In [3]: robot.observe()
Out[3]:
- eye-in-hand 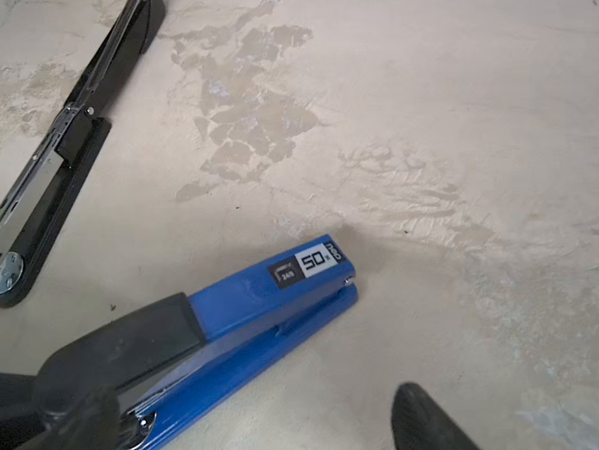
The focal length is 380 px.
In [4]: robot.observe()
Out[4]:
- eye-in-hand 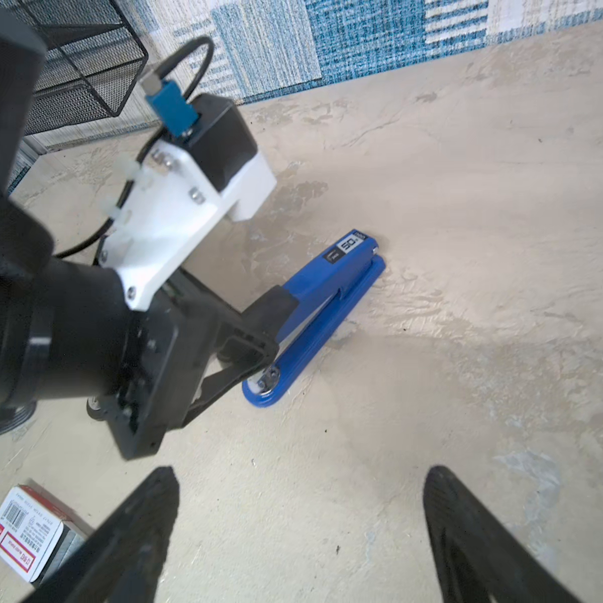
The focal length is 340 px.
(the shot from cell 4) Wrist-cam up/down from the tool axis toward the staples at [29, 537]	Down
